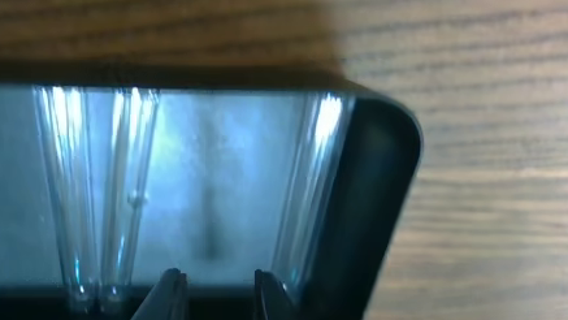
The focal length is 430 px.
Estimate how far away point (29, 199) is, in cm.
17.3
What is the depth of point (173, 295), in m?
0.080
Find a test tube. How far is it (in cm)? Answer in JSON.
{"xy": [59, 102], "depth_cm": 15.3}
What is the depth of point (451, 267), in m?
0.219
